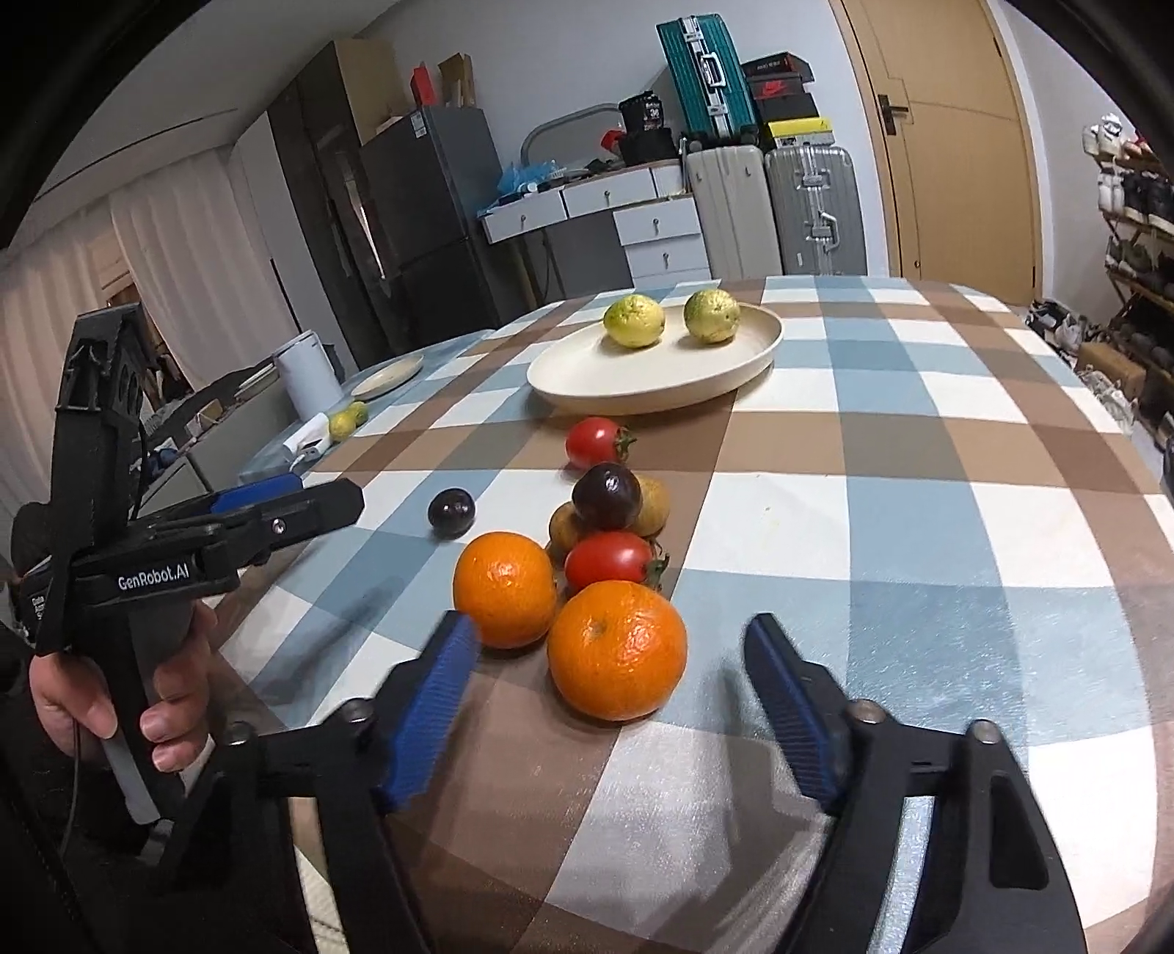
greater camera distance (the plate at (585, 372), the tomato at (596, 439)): the plate
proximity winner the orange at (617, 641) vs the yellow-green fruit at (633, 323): the orange
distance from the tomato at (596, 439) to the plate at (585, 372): 15.8 cm
